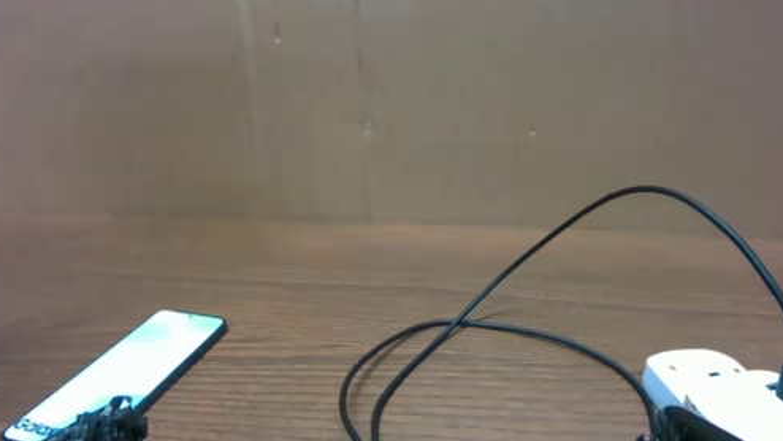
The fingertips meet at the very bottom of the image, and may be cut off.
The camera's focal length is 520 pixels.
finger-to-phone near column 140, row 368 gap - 37.0 cm
